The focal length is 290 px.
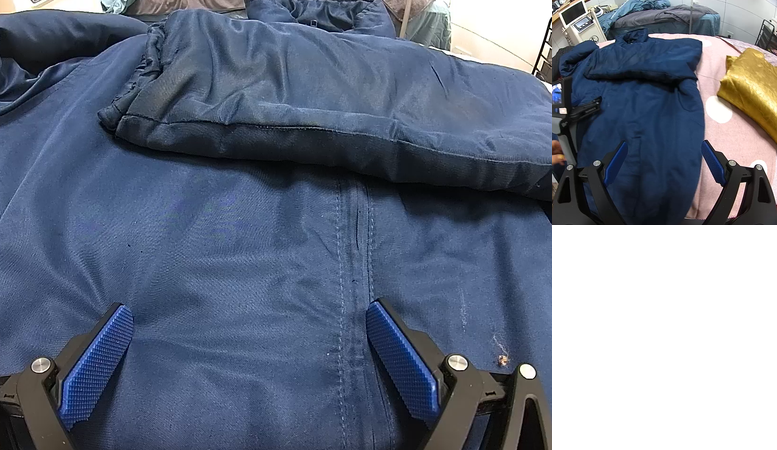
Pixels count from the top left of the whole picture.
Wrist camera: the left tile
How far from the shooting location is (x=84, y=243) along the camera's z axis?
0.365 ft

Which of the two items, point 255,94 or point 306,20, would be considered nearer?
point 255,94

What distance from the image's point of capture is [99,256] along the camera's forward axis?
0.358 feet

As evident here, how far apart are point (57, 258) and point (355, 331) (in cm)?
12.7

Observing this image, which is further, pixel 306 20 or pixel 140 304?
pixel 306 20

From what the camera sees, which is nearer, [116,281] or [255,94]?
[116,281]

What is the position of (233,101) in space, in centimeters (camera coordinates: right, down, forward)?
(-2.1, -6.4, 13.8)

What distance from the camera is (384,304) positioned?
0.098 meters

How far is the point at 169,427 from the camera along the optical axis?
0.071m

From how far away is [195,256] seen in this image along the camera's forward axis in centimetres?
11.5

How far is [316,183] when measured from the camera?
141 mm

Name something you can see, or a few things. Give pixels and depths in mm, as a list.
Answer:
- large dark blue coat (250, 232): 124 mm

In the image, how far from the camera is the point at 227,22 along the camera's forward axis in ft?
0.591

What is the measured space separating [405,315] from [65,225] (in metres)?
0.156

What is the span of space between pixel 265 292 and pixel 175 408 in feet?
0.174

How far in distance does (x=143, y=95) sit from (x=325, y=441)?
0.186m

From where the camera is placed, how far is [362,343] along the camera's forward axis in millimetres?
96

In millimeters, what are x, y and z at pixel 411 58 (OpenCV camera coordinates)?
(115, -135, 191)
